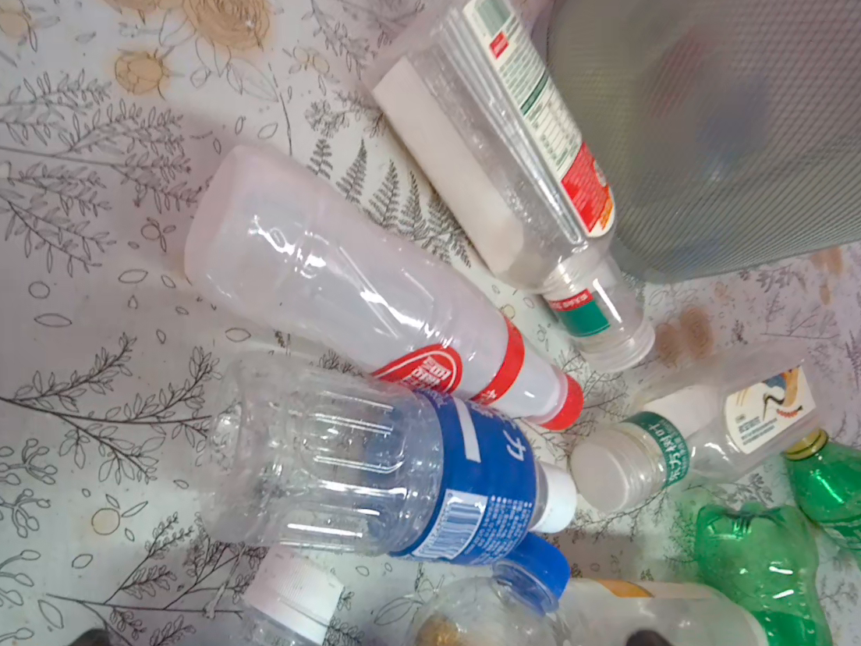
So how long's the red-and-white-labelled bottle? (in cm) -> Around 20.2 centimetres long.
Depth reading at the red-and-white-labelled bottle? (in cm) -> It's about 23.2 centimetres away.
